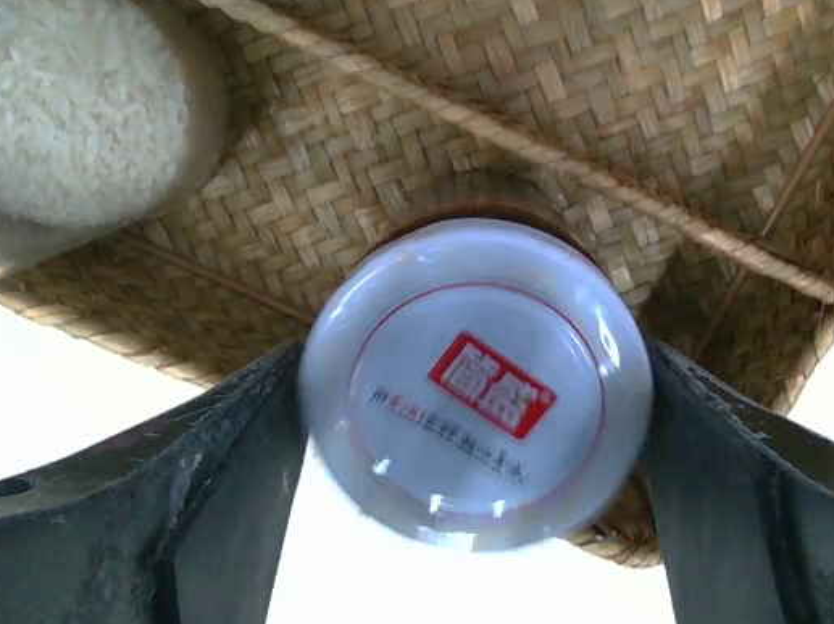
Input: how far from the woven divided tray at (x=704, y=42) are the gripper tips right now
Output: 11.8 cm
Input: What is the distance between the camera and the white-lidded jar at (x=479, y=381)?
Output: 11.5 cm
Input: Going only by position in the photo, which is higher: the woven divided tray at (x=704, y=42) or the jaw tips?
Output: The woven divided tray at (x=704, y=42)
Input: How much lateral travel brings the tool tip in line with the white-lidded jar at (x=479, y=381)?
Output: Right: 0.2 cm
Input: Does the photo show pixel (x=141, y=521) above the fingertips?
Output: No
